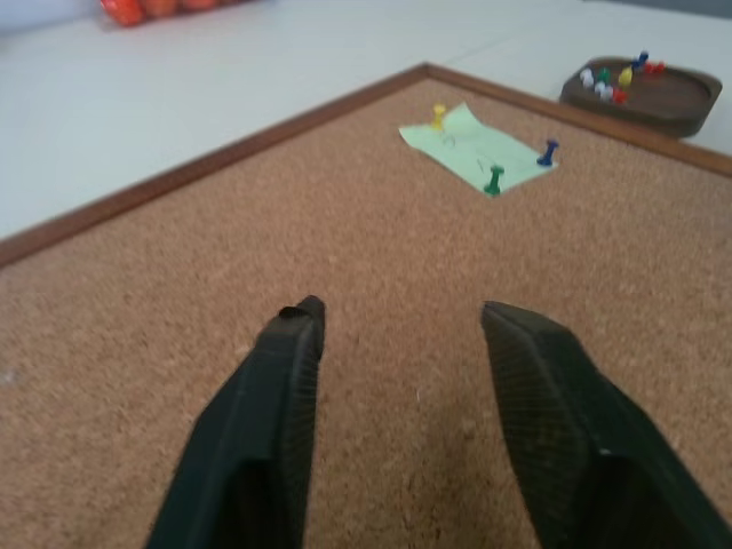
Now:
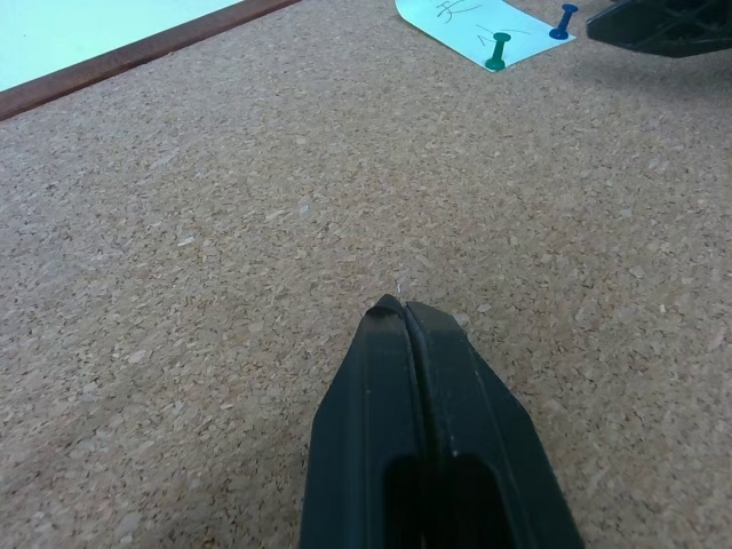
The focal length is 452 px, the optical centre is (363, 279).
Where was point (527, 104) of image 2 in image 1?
[519, 228]
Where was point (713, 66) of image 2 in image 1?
[670, 196]
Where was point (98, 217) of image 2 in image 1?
[167, 325]
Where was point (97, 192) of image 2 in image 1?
[165, 302]
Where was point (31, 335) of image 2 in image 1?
[119, 431]
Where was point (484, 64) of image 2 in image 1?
[483, 189]
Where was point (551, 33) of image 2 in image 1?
[538, 161]
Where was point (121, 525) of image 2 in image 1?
out of view
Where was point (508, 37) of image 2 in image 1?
[502, 170]
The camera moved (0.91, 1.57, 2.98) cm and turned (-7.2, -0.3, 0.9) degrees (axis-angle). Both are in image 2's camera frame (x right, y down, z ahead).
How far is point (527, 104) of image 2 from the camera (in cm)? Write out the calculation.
Same point in image 1: (519, 228)
Lens distortion: small
Corrected for the turn = (519, 228) rotated by (7.2, 0.3, -0.9) degrees = (524, 167)
Disparity in y = 167 - 104 = 63 px
Pixels from centre = 167 - 279 = -112 px
Depth = (focal length * move down - pixels from centre * move ahead) / disparity = (452 * 1.57 - (-112) * 2.98) / 63 = (709.64 - (-333.76)) / 63 = 1043.4 / 63 = 16.6 cm
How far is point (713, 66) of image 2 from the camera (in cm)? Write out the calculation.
Same point in image 1: (670, 196)
Lens distortion: too large to triangulate
Depth by eye ~ 17.2 cm
